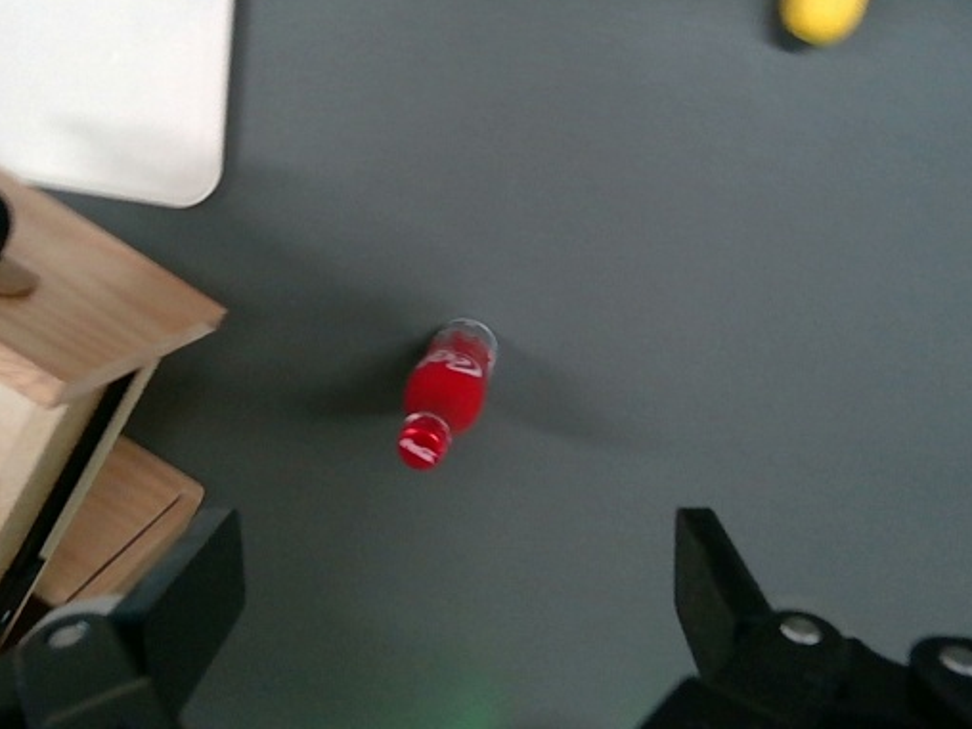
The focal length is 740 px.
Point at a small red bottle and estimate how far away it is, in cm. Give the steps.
Pixel: (446, 385)
Edge pixels: (408, 384), (482, 405)
Apparent size = sqrt((482 - 408)^2 + (405 - 384)^2) = 77 px
Physical size ≈ 5.1 cm
Distance = focal length * physical size / apparent size = 740 * 5.1 / 77 = 49.0 cm
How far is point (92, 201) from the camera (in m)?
0.61
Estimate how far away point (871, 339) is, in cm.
58.8
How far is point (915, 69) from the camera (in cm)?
54.5
